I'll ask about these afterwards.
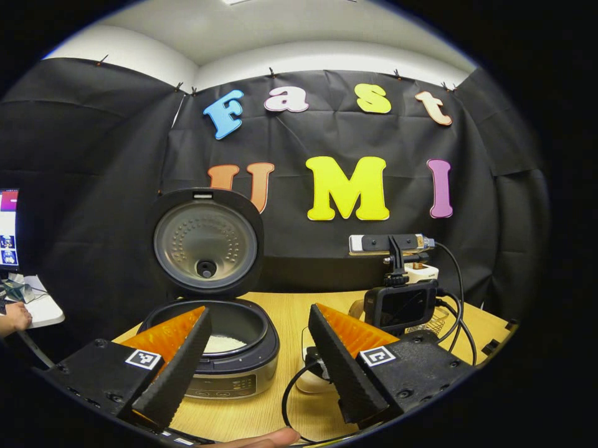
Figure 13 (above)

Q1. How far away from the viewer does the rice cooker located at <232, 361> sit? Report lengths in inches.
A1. approximately 6.3in

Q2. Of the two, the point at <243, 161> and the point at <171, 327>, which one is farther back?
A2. the point at <243, 161>

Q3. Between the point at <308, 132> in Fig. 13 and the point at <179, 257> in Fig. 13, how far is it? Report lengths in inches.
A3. approximately 28.9in

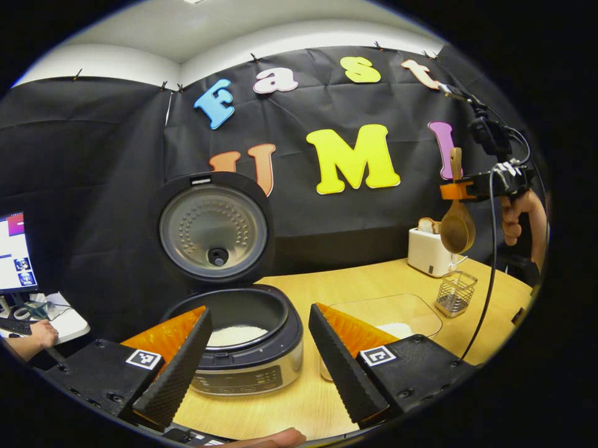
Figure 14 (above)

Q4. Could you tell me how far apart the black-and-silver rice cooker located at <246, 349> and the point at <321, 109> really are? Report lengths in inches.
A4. approximately 33.8in

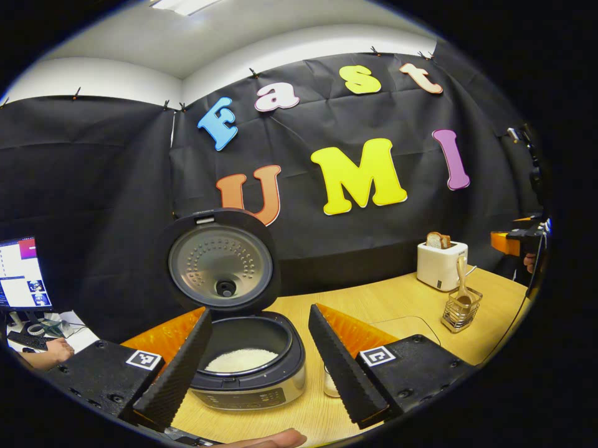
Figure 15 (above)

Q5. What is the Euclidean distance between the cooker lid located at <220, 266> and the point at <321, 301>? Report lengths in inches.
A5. approximately 17.6in

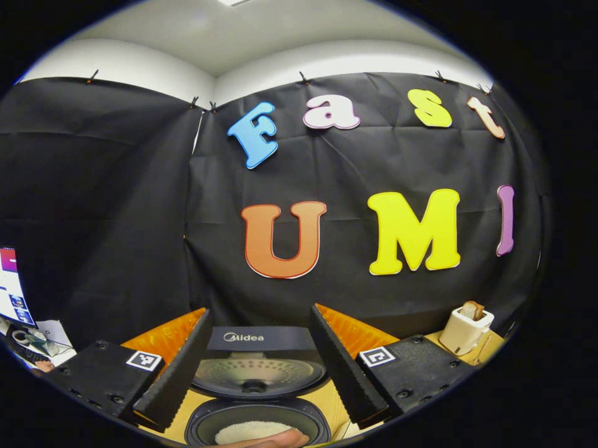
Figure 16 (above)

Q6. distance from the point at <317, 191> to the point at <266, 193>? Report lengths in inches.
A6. approximately 7.4in

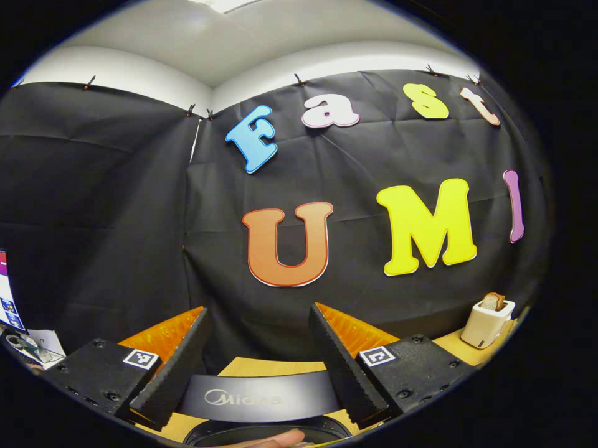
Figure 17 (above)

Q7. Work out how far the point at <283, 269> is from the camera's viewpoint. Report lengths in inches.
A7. approximately 22.9in

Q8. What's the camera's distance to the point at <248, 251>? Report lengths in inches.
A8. approximately 24.7in

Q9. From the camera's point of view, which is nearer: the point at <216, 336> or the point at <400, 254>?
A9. the point at <400, 254>

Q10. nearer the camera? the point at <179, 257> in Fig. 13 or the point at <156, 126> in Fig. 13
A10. the point at <179, 257> in Fig. 13

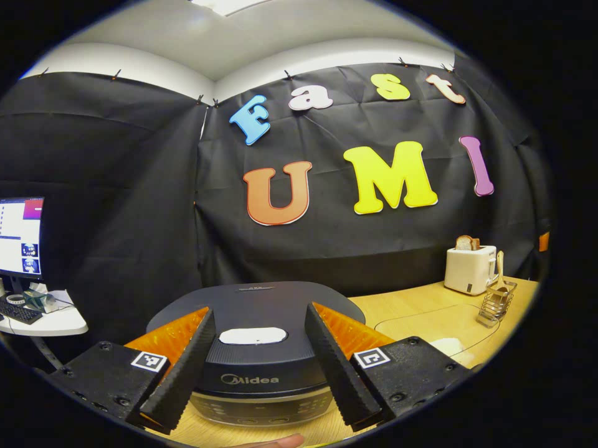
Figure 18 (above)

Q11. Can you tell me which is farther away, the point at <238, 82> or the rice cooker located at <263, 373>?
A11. the point at <238, 82>

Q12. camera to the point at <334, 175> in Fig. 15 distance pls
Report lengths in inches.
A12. approximately 28.0in

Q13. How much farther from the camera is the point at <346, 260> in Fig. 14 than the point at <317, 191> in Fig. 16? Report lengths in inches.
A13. 4.1in

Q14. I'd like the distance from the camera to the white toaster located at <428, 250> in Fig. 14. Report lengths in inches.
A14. approximately 20.5in

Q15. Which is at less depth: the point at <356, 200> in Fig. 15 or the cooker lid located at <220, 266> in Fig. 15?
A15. the cooker lid located at <220, 266> in Fig. 15

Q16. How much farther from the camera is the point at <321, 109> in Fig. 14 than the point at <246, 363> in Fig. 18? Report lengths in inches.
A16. 23.1in

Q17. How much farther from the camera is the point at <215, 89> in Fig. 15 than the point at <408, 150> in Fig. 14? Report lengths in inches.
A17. 8.6in

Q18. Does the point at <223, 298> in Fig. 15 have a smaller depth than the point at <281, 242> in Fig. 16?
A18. yes

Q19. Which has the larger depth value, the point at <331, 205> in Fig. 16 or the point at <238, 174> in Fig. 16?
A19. the point at <238, 174> in Fig. 16

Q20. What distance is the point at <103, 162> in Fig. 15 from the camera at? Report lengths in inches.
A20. approximately 20.5in

